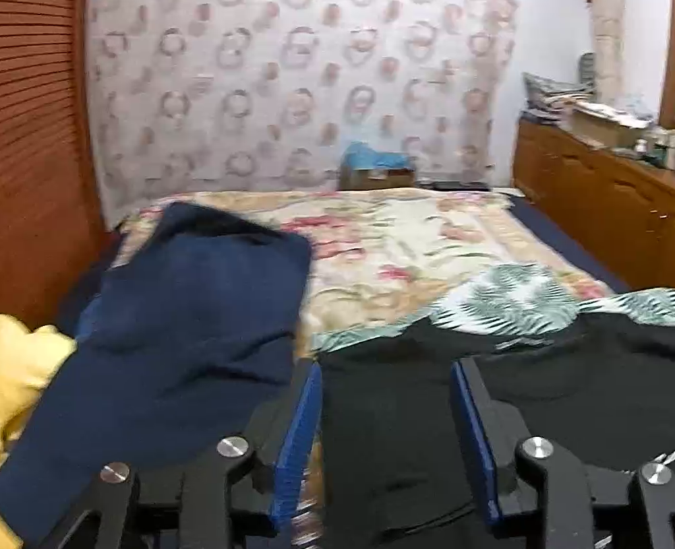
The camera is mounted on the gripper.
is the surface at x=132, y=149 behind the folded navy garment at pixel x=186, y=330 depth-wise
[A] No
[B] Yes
[B]
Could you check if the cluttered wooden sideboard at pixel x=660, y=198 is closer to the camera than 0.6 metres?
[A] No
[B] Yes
[A]
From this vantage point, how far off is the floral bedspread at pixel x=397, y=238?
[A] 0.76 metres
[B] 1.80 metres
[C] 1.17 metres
[C]
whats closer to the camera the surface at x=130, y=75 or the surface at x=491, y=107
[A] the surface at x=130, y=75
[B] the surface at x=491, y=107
[A]
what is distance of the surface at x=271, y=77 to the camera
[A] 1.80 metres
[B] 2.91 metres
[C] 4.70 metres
[A]
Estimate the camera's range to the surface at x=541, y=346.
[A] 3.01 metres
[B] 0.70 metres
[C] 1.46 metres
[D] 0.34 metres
[D]
